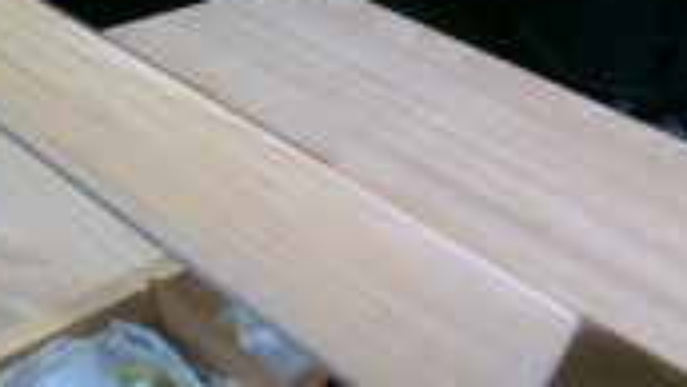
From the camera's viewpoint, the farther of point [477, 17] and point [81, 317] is point [477, 17].
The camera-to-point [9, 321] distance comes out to 418 mm.
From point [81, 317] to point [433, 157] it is 266 mm.
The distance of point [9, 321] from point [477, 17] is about 1487 mm.
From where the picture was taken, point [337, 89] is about 593 mm away.
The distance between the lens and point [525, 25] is 1836 mm.
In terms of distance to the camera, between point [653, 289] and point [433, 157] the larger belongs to point [433, 157].
